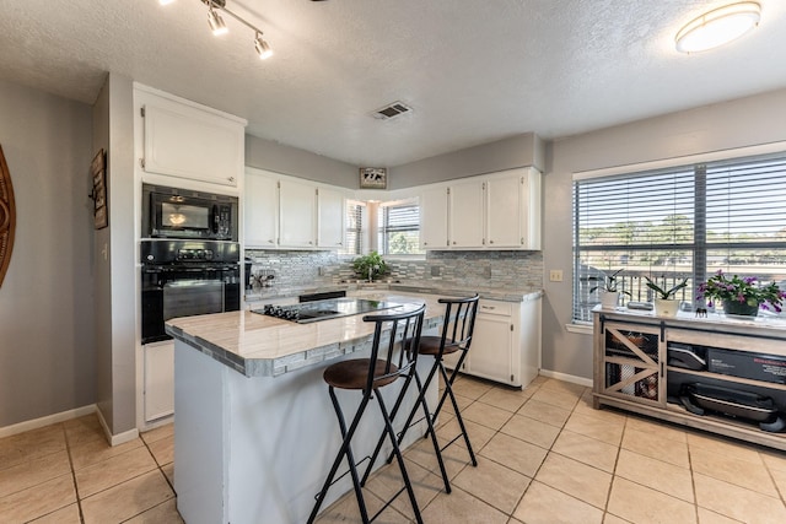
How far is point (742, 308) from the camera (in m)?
2.36
